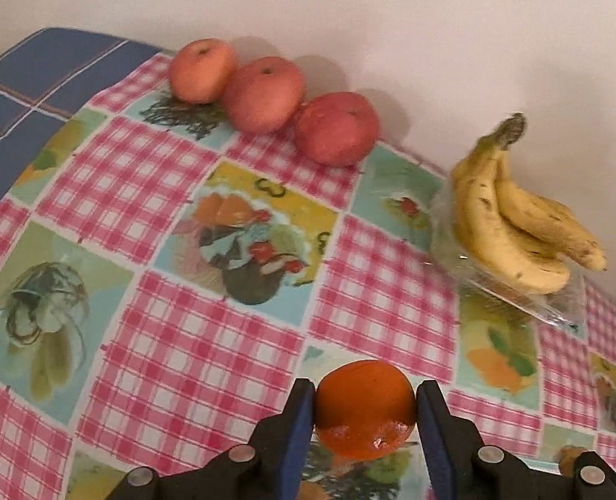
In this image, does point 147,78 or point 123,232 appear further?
point 147,78

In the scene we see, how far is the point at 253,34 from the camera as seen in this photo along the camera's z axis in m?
0.34

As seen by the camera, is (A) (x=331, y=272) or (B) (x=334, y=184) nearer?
(A) (x=331, y=272)

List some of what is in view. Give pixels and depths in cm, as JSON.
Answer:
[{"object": "orange", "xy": [365, 411], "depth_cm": 9.5}]

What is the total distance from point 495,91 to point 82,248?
0.40 m

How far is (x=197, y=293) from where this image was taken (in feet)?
0.74

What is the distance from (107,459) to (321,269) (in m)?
0.20

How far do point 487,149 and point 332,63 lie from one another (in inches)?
7.54

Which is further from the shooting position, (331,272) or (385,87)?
(385,87)

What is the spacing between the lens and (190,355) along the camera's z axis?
0.21 meters

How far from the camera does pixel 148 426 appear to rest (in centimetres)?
17.6

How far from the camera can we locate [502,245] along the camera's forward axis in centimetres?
24.9

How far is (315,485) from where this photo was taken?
6.64 inches

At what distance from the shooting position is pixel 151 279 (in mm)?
222

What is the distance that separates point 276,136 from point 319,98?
0.198 feet

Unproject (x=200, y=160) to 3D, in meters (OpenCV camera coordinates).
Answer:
(-0.094, -0.078, 0.284)

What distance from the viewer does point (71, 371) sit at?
176mm

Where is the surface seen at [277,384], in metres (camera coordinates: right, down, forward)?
(-0.021, 0.086, 0.213)
